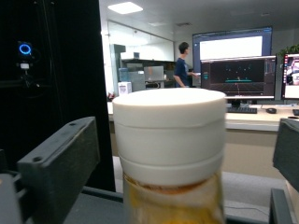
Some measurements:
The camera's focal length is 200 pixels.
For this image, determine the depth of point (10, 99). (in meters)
The distance between the lens and point (10, 99) is 1.2 metres.
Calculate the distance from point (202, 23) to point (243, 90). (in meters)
The Euclidean distance from point (202, 23) to point (243, 90) measures 4.1 metres.
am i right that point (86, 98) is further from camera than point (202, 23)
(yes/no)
no
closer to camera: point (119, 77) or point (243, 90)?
Between point (119, 77) and point (243, 90), the one closer to the camera is point (243, 90).
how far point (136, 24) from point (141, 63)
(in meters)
The vector from point (136, 24) to point (141, 63) has a length of 1.0 metres.
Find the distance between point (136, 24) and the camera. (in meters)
The z-distance from the camera to point (136, 24) is 5.1 metres.
